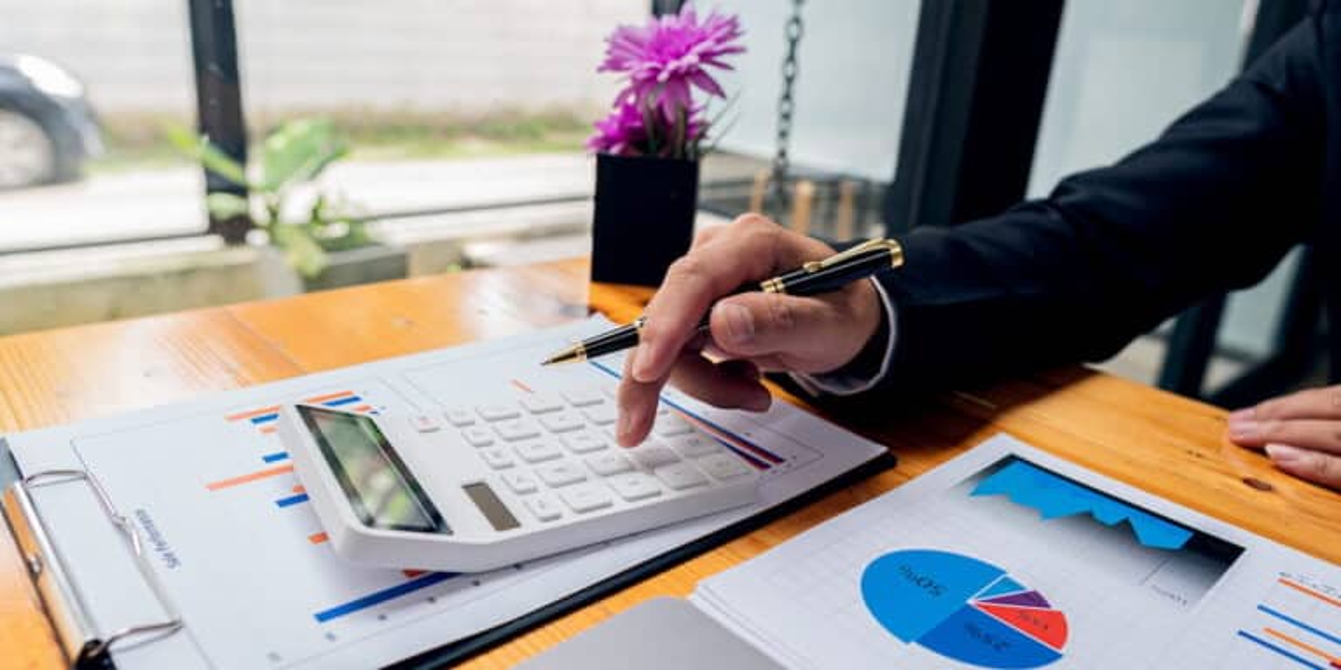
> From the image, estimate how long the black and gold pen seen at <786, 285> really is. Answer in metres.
0.140 m.
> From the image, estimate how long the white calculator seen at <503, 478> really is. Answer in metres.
0.145 m.
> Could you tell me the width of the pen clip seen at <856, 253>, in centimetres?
0.4 cm.
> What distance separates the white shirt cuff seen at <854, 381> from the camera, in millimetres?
446 mm.
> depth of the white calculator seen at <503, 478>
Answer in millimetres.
348 mm.
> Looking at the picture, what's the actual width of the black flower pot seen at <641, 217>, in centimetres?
6.8 cm.
